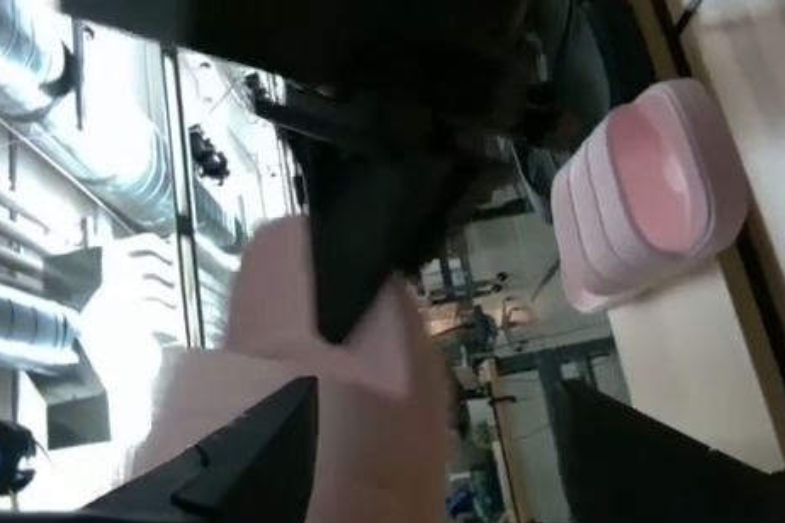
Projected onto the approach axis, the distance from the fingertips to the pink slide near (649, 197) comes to 20.1 centimetres.
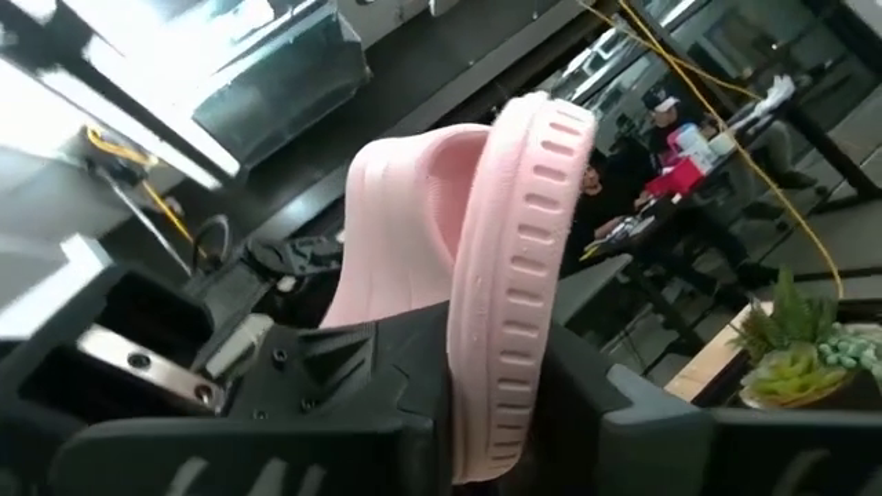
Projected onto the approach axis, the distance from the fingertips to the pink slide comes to 2.8 centimetres.
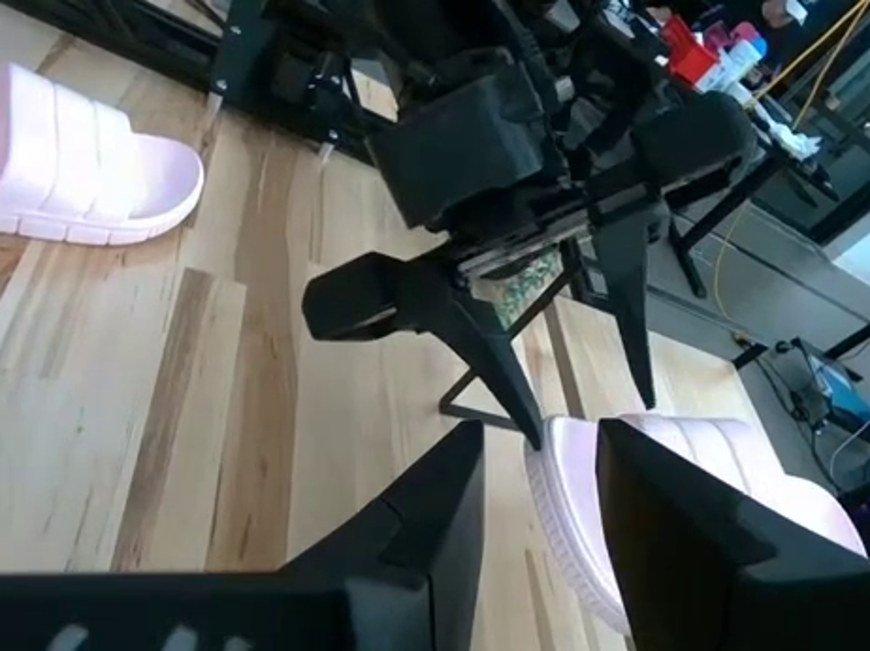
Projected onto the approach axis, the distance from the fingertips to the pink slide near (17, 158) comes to 25.9 centimetres.
